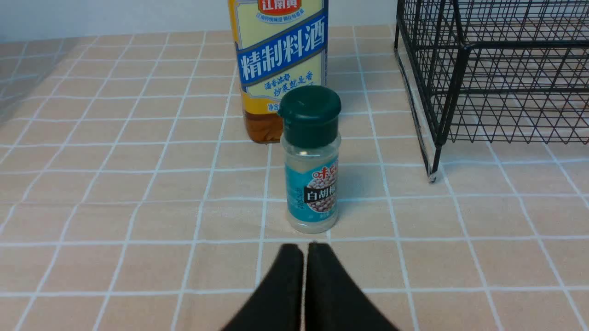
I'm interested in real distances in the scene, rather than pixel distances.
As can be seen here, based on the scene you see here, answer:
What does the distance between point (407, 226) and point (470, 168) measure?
8.8 cm

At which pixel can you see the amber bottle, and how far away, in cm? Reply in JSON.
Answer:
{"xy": [280, 64], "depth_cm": 33.1}

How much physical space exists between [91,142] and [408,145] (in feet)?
0.973

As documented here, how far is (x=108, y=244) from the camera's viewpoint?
0.303m

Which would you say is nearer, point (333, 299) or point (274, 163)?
point (333, 299)

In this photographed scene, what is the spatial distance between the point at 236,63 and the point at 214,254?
11.02 inches

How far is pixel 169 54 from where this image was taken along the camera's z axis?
525mm

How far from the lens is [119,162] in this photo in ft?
1.223

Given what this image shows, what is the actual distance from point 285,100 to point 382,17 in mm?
372

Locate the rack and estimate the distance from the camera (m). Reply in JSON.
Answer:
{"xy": [487, 77], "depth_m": 0.451}

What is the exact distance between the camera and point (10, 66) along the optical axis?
52.2cm

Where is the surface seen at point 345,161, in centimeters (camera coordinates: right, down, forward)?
(4.2, -0.8, 36.0)

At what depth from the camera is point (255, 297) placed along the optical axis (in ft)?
0.281

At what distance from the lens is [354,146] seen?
0.375 metres

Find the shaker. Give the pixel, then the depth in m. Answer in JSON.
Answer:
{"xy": [312, 160], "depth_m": 0.253}

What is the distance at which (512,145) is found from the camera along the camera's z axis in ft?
1.209

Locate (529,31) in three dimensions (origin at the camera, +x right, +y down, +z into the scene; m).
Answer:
(0.289, -0.173, 0.517)

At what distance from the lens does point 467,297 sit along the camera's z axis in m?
0.262

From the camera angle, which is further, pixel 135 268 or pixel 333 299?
pixel 135 268

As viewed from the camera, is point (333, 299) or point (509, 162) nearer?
point (333, 299)
